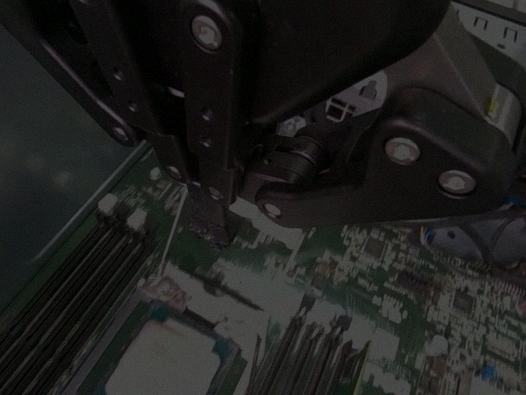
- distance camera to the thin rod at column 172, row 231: 0.230 meters
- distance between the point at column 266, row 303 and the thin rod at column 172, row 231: 0.070 meters
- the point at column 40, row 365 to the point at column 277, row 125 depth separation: 0.064 meters
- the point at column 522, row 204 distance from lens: 0.229 meters
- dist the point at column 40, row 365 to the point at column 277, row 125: 0.165 meters
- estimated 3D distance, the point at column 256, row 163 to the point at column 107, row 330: 0.136 meters
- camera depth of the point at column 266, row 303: 0.213 meters
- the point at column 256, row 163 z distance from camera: 0.113 meters
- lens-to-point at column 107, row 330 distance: 0.193 meters
